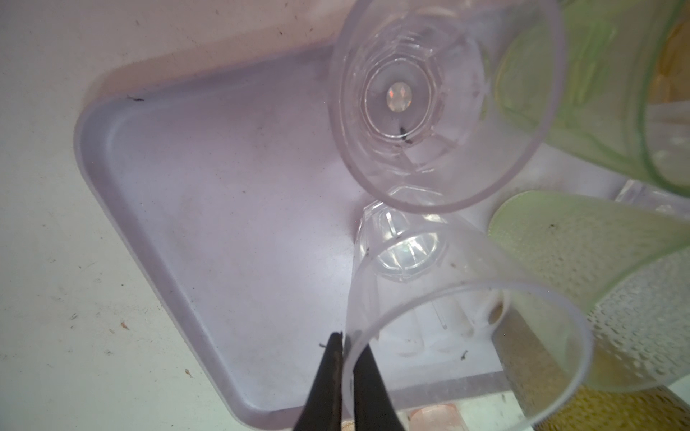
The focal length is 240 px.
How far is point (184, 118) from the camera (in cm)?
13.0
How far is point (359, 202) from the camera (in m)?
0.15
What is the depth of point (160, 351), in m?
0.20
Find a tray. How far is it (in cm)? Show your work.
Location: (231, 198)
Edges: (147, 277), (359, 217)
Span in the image = √((359 - 147)² + (277 - 217)²) = 220 px
True span ≈ 14.5 cm
Distance = focal length · true span / span in the image = 240 · 14.5 / 220 = 15.8 cm
